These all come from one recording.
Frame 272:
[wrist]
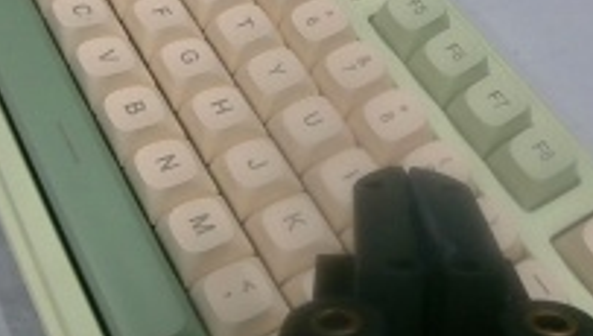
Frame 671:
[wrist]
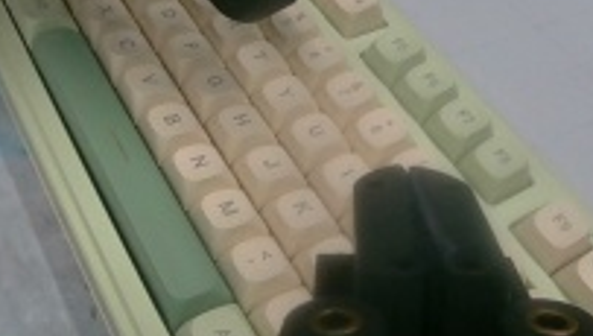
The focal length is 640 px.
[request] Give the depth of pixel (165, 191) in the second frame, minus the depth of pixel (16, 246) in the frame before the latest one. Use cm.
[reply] 3.5
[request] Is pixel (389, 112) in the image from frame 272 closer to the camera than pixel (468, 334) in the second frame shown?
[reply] Nope
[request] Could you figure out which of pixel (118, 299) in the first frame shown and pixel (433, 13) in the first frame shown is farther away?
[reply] pixel (433, 13) in the first frame shown
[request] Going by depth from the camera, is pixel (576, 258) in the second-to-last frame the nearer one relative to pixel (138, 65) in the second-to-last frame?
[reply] Yep
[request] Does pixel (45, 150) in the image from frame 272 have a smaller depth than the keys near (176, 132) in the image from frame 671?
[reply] Yep
